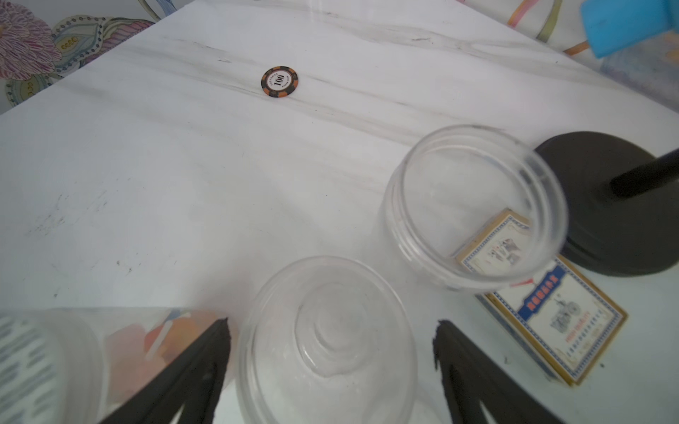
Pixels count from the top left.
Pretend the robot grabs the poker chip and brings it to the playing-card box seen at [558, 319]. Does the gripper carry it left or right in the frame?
Right
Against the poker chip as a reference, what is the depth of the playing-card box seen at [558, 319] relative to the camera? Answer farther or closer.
Closer
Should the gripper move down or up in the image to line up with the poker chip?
Up
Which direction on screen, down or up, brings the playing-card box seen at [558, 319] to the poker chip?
Up
